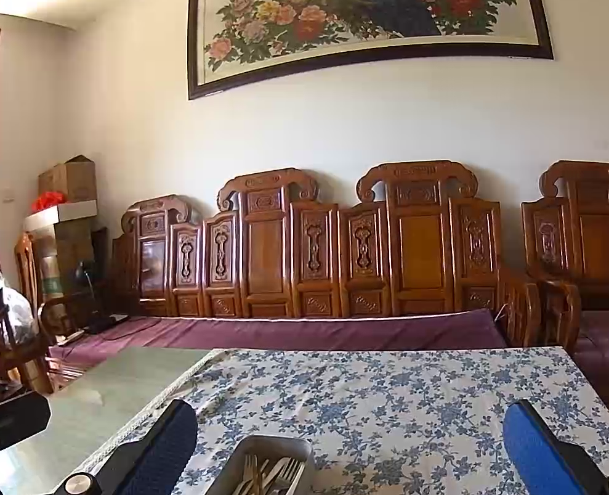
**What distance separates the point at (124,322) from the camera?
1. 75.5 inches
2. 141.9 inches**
1.

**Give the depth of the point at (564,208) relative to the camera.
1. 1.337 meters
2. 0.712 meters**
1.

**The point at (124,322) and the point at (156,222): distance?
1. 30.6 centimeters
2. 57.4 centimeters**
2.

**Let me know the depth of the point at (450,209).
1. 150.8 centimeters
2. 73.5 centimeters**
1.

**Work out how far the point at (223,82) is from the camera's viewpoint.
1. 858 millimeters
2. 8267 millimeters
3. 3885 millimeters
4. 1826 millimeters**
4.

